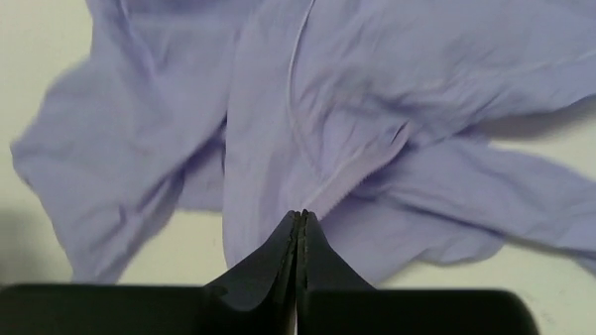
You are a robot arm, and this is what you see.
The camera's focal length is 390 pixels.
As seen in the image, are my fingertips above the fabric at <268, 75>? no
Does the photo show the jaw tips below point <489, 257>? no
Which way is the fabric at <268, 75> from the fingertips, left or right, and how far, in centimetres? left by 3.5
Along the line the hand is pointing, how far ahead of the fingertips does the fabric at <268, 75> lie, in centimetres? 18.1
